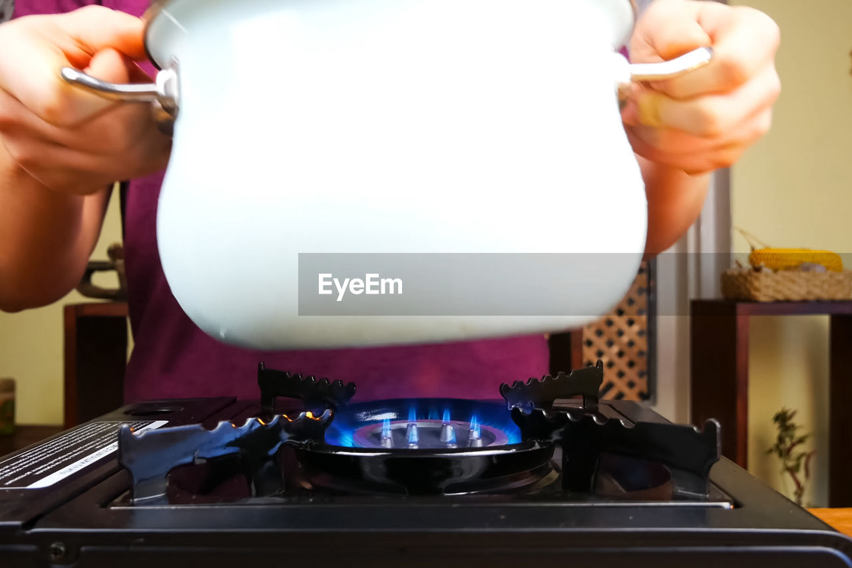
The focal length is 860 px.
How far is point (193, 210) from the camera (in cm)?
39.7
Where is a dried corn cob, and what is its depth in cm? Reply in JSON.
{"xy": [794, 258], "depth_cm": 146.5}
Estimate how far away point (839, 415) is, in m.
1.61
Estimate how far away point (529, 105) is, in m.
0.38
